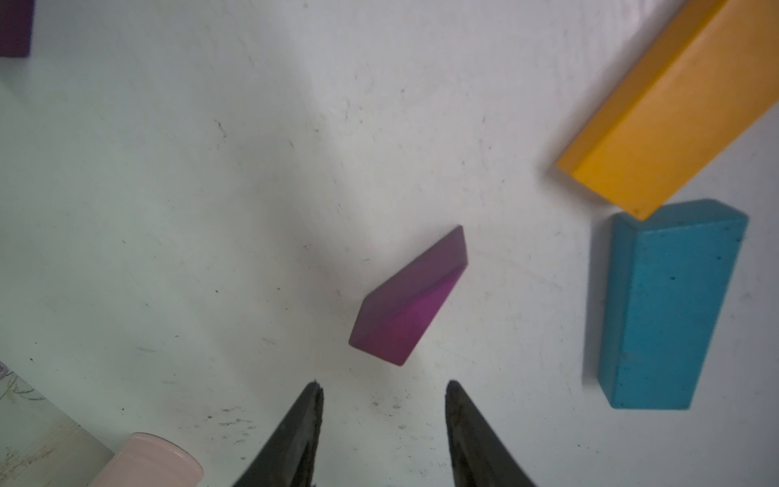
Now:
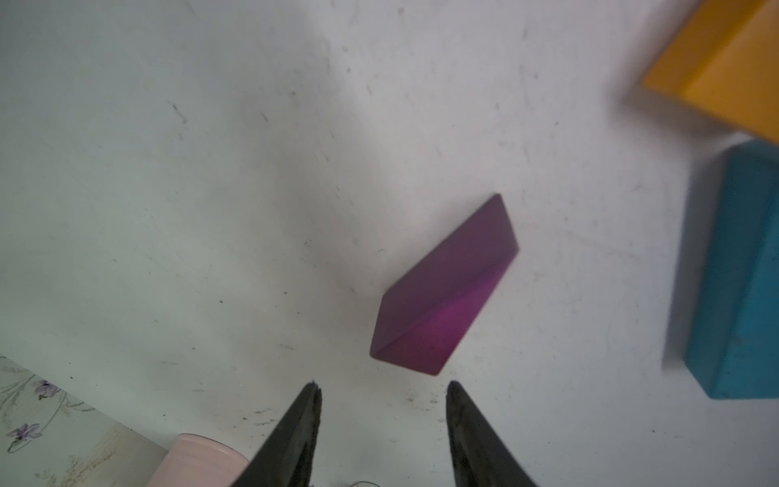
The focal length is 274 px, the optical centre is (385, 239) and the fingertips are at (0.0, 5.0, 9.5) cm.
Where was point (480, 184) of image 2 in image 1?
[448, 217]
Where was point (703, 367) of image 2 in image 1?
[607, 382]
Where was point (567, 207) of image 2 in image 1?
[510, 242]
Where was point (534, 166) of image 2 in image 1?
[487, 209]
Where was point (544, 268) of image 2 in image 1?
[493, 289]
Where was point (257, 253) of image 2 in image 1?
[259, 251]
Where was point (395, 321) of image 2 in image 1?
[373, 317]
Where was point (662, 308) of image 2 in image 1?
[579, 331]
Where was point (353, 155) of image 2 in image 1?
[355, 182]
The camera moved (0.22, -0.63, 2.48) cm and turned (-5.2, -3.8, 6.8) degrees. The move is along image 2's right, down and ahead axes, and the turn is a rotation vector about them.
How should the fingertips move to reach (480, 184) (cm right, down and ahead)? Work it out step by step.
Match in image 1: (448, 217)
Lens distortion: small
Without the rotation = (448, 217) rotated by (5.2, 3.8, -6.8) degrees = (464, 182)
Shift in x = 464 - 480 = -16 px
Pixels from centre = 464 - 385 = 79 px
Depth = (focal length * move right - pixels from centre * move ahead) / shift = (274 * 0.22 - 79 * 2.48) / (-16) = (60.28 - 195.92) / (-16) = -135.64 / (-16) = 8.5 cm
Right of the camera = (x - centre x) * depth / focal length = (480 - 385) * 8.5 / 274 = 2.9 cm
Down from the camera = (y - centre y) * depth / focal length = (184 - 239) * 8.5 / 274 = -1.7 cm
From the fingertips = (right, down, depth) - fingertips = (2.9, -1.7, 8.5) - (0.0, 5.0, 9.5) = (2.9, -6.7, -1.0) cm
Between the fingers? no
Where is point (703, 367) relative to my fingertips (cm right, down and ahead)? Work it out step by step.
Match in image 1: (607, 382)
Lens distortion: small
Without the rotation = (607, 382) rotated by (5.2, 3.8, -6.8) degrees = (644, 331)
Shift in x = 644 - 703 = -59 px
Pixels from centre = 644 - 385 = 259 px
Depth = (focal length * move right - pixels from centre * move ahead) / shift = (274 * 0.22 - 259 * 2.48) / (-59) = (60.28 - 642.32) / (-59) = -582.04 / (-59) = 9.9 cm
Right of the camera: about 11.5 cm
Down from the camera: about 4.3 cm
From the fingertips = (right, down, depth) - fingertips = (11.5, 4.3, 9.9) - (0.0, 5.0, 9.5) = (11.5, -0.7, 0.4) cm
Between the fingers? no
